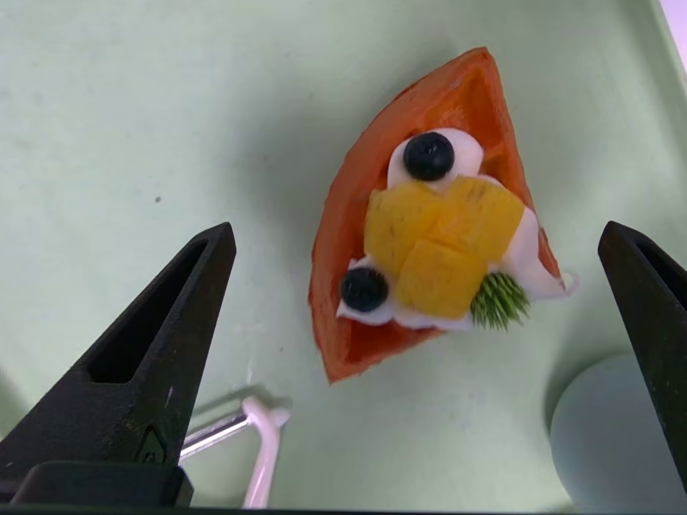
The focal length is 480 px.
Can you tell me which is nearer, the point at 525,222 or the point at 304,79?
the point at 525,222

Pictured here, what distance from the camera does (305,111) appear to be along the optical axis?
165mm

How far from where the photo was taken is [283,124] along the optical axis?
166mm

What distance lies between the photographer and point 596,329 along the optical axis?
0.597ft

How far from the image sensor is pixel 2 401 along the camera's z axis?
17.6cm

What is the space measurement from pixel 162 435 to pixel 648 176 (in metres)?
0.18

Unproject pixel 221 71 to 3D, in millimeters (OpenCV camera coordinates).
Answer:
(-41, -62, 162)

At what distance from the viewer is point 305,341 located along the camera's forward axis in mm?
178

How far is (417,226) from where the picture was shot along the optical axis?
11.9 cm

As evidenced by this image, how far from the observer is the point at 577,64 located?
0.542 feet

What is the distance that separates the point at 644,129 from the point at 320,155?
0.395 ft

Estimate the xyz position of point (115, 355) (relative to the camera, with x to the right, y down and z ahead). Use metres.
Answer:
(-0.038, 0.016, 0.081)

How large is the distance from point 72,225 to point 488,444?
17.5 centimetres

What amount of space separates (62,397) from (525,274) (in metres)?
0.11

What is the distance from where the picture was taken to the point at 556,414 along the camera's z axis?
0.18m

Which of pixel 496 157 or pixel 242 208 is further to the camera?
pixel 242 208

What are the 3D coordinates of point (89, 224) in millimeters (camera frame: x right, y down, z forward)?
(-87, -11, 169)

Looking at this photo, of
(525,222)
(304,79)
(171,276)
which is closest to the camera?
(171,276)

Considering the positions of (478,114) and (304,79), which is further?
(304,79)

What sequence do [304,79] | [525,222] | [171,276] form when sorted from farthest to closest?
[304,79] → [525,222] → [171,276]

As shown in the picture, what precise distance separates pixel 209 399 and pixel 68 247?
0.238ft

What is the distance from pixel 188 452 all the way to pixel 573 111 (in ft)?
0.62

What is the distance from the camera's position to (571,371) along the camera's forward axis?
0.605 ft
